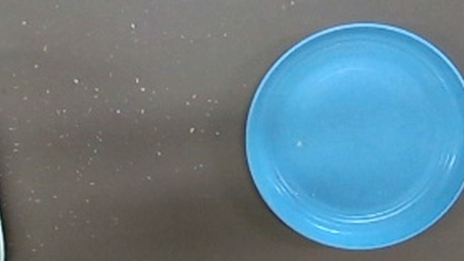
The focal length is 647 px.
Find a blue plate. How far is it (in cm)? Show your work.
Pixel: (361, 135)
Endpoints: (279, 217), (443, 54)
Apparent span = sqrt((443 - 279)^2 + (217 - 54)^2) = 231 px
True span ≈ 19.7 cm
Distance = focal length * true span / apparent span = 647 * 19.7 / 231 = 55.2 cm
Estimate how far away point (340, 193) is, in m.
0.574
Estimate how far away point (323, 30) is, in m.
0.535
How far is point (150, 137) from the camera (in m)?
0.574
